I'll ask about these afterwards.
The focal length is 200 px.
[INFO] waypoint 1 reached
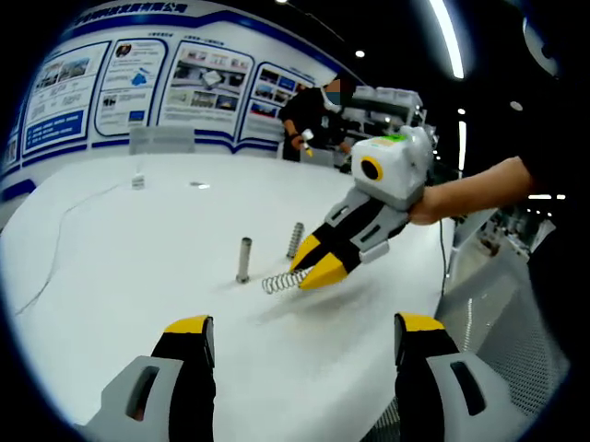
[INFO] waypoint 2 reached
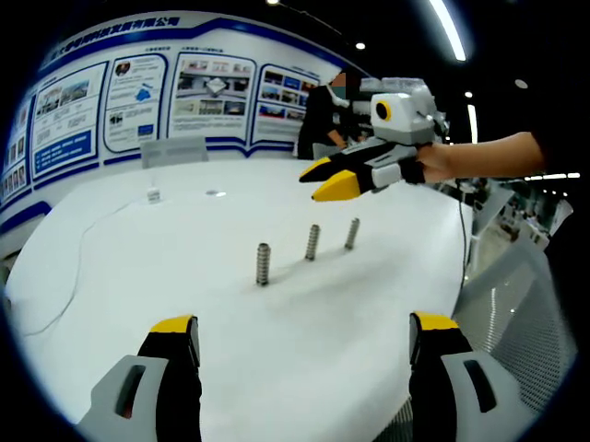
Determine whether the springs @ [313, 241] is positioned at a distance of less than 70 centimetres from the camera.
yep
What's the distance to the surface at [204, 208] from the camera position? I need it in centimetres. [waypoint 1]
37.0 centimetres
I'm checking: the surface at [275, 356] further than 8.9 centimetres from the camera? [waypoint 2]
yep
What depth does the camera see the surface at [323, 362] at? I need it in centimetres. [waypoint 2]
15.2 centimetres
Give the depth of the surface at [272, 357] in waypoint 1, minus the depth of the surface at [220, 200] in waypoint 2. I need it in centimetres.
-32.7 centimetres
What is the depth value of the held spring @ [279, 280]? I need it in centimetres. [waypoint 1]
20.1 centimetres
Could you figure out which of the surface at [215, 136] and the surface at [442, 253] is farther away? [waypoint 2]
the surface at [215, 136]
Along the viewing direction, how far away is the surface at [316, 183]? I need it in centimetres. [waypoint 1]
85.7 centimetres
